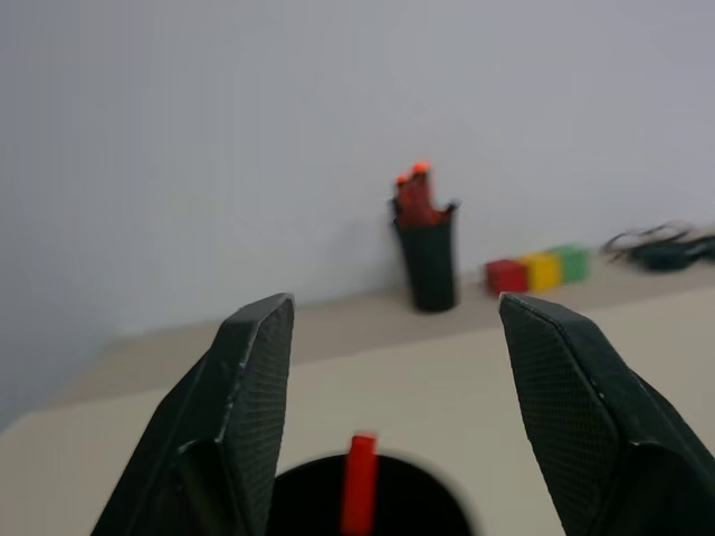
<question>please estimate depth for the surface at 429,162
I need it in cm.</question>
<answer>66.0</answer>
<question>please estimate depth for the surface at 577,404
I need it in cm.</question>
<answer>6.8</answer>
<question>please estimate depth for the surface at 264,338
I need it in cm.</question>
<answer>7.9</answer>
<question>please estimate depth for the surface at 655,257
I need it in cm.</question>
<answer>57.7</answer>
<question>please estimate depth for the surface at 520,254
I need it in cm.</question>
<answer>71.0</answer>
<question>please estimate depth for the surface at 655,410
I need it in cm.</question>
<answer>6.1</answer>
